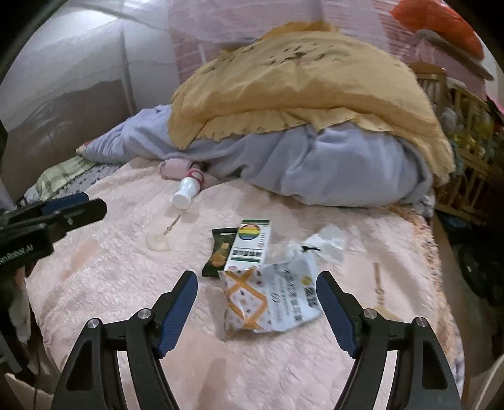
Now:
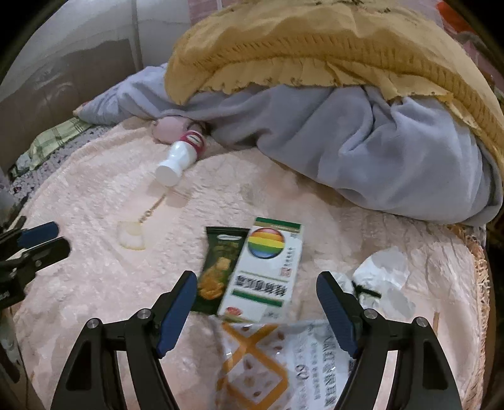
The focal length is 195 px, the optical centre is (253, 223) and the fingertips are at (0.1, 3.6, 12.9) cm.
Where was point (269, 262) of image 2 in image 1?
[251, 241]
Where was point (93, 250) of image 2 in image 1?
[127, 256]
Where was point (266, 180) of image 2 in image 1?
[248, 199]
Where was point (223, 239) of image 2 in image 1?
[224, 235]
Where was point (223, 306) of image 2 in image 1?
[226, 265]
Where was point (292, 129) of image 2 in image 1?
[262, 162]
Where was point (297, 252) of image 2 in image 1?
[268, 234]
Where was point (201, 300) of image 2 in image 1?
[212, 268]
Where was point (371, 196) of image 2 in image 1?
[308, 196]
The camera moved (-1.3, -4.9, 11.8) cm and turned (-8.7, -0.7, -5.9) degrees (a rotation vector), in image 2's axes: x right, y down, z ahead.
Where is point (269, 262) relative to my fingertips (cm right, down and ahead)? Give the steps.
Same point in image 1: (251, 241)
Lens distortion: small
Corrected for the turn = (251, 241) rotated by (8.7, 0.7, 5.9) degrees = (253, 211)
Shift in y = 211 - 262 = -51 px
Pixels from centre = 211 - 223 = -12 px
Depth = (focal length * move down - pixels from centre * move ahead) / shift = (195 * (-4.9) - (-12) * 11.8) / (-51) = (-955.5 - (-141.6)) / (-51) = -813.9 / (-51) = 16.0 cm
Right of the camera = (x - centre x) * depth / focal length = (269 - 253) * 16.0 / 195 = 1.3 cm
Down from the camera = (y - centre y) * depth / focal length = (262 - 223) * 16.0 / 195 = 3.2 cm
Offset = (right, down, depth) - fingertips = (1.3, 3.2, 16.0) - (0.1, 3.6, 12.9) = (1.2, -0.4, 3.1) cm
Between the fingers? no
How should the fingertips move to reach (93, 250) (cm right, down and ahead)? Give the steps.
Same point in image 1: (127, 256)
Lens distortion: too large to triangulate
Depth by eye ≈ 20.5 cm
Right of the camera ≈ -22.9 cm
Down from the camera ≈ 3.9 cm
Offset = (right, down, depth) - fingertips = (-22.9, 3.9, 20.5) - (0.1, 3.6, 12.9) = (-23.0, 0.3, 7.6) cm
Between the fingers? no
